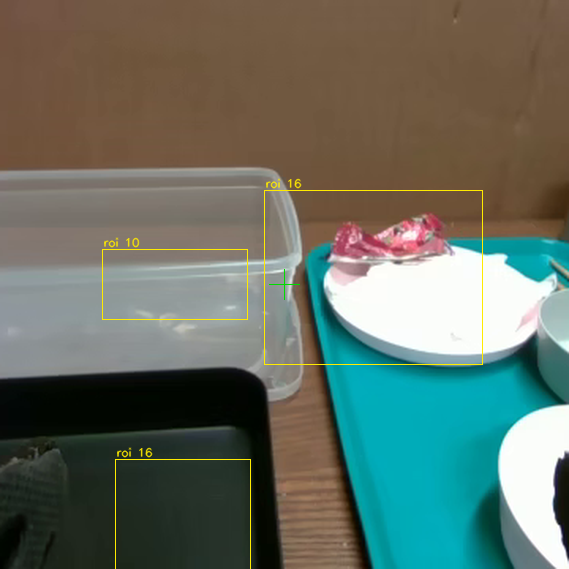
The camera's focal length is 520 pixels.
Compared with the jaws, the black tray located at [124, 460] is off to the left.
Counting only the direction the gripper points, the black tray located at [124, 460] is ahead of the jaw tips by 15 centimeters.
